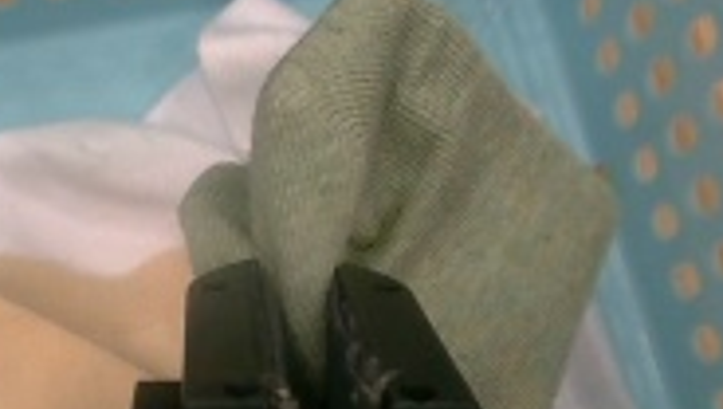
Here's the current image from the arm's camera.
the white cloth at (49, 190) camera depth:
0.202 m
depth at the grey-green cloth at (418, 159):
0.131 m
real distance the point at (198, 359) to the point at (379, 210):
0.052 m
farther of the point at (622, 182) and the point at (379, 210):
The point at (622, 182)
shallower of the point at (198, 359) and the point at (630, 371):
The point at (198, 359)
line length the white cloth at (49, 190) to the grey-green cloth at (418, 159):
0.111 m
